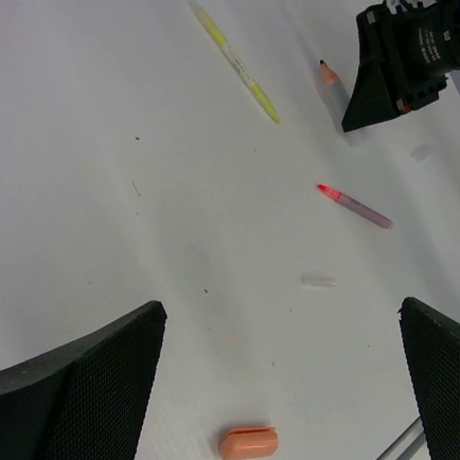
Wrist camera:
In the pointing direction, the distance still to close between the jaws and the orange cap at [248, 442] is 7 mm.
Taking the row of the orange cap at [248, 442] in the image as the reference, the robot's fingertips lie above it.
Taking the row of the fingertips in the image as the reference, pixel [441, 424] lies below it.
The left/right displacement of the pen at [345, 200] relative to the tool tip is 68 mm right.
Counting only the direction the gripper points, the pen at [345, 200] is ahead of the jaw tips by 250 mm.
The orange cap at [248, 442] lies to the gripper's left.
